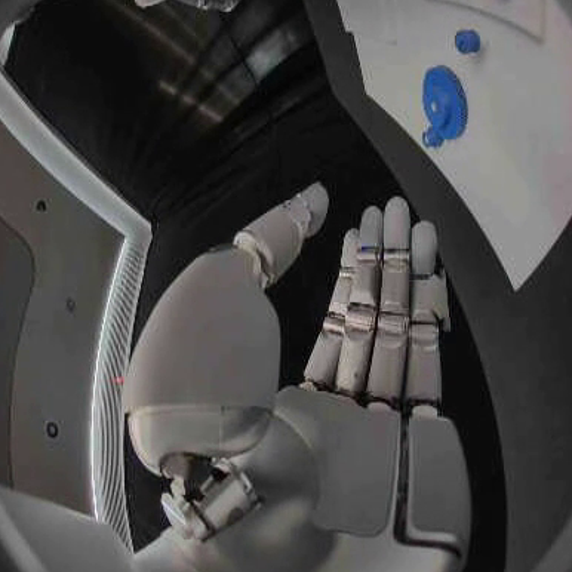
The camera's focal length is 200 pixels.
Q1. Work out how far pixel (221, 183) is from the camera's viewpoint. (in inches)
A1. Close to 52.9 inches.

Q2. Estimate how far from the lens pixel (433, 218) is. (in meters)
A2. That's 0.269 meters.

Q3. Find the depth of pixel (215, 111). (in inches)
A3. 44.5 inches.

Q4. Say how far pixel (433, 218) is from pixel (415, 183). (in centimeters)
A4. They're about 6.0 centimeters apart.

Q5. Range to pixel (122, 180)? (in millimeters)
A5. It's roughly 1443 millimeters from the lens.

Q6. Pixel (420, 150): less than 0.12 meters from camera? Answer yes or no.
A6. no

